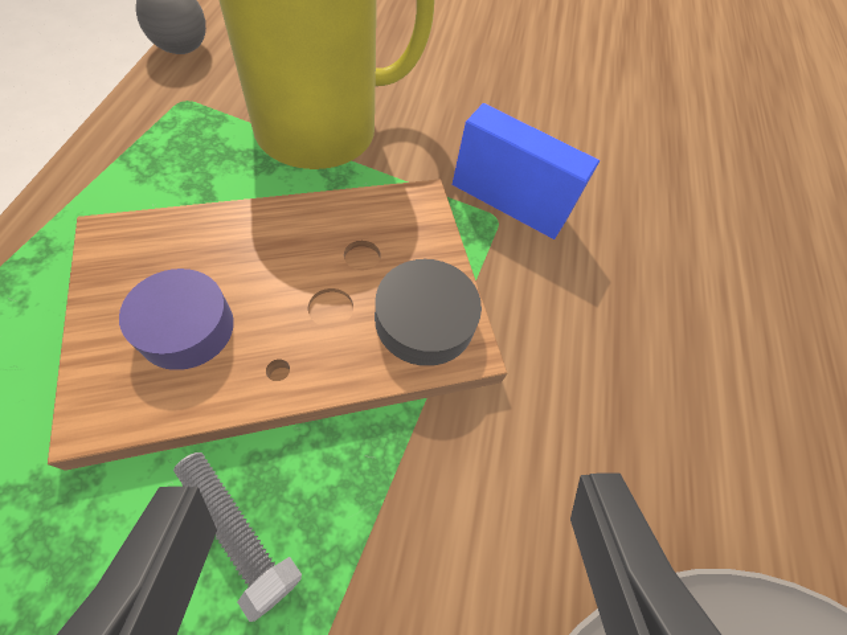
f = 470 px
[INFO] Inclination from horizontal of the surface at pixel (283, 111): 90 deg
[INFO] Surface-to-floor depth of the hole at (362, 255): 0.5 cm
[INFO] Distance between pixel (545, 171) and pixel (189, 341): 18.5 cm
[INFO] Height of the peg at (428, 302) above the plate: 1.6 cm
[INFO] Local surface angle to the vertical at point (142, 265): 90 deg
